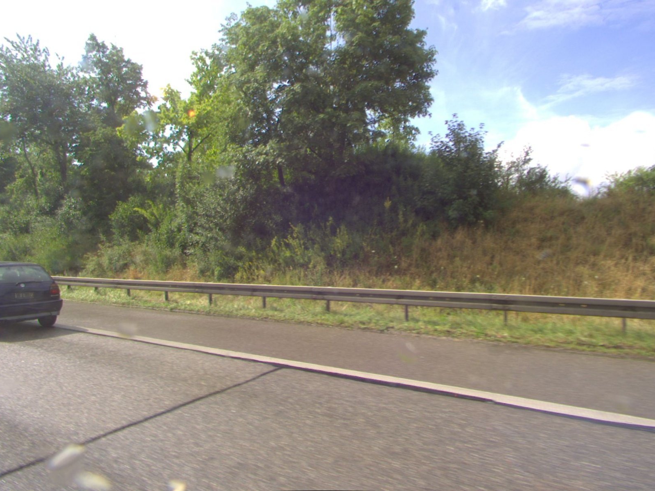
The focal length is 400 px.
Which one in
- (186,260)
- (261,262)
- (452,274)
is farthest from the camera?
(186,260)

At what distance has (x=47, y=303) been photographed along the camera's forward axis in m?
8.16

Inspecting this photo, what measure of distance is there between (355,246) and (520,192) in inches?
271

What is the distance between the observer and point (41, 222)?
96.4 ft

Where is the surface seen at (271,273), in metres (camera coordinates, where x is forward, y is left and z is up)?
(14.77, 2.08, -0.97)

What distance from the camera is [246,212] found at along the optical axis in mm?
16828

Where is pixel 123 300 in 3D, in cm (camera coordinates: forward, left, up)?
(1289, 658, -170)

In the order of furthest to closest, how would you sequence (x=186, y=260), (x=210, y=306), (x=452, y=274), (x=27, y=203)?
1. (x=27, y=203)
2. (x=186, y=260)
3. (x=452, y=274)
4. (x=210, y=306)

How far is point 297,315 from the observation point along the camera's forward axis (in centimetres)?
969

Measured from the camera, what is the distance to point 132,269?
60.5 feet

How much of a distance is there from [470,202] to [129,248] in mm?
16009

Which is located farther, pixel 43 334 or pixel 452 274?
pixel 452 274

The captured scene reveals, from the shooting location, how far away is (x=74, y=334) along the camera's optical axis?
303 inches

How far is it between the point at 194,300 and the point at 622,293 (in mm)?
11654

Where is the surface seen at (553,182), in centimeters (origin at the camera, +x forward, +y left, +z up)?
(1501, -834, 224)

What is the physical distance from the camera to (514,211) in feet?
46.4

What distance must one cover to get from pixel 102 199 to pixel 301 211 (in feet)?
54.6

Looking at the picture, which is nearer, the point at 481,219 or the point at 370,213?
the point at 481,219

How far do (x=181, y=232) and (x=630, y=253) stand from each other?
57.1ft

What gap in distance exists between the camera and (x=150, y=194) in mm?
22293

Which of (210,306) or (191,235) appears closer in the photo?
(210,306)

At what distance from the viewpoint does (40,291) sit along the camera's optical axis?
26.7 ft

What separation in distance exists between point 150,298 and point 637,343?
12666mm
